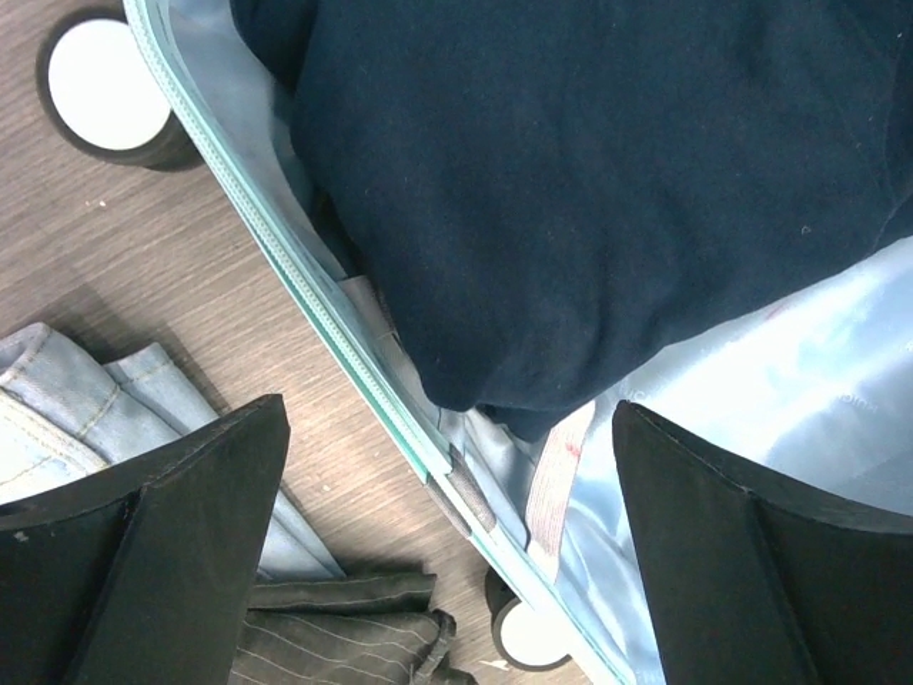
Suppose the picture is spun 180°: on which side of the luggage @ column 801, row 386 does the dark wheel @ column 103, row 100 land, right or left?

right

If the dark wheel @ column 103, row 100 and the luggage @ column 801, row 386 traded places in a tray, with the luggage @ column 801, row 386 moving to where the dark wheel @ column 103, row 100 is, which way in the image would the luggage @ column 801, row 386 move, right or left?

left

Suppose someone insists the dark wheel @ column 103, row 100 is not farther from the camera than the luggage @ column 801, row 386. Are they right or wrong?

right

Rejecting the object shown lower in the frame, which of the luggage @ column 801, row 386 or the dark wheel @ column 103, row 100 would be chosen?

the dark wheel

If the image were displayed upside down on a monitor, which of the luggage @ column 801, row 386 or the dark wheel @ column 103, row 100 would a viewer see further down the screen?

the dark wheel

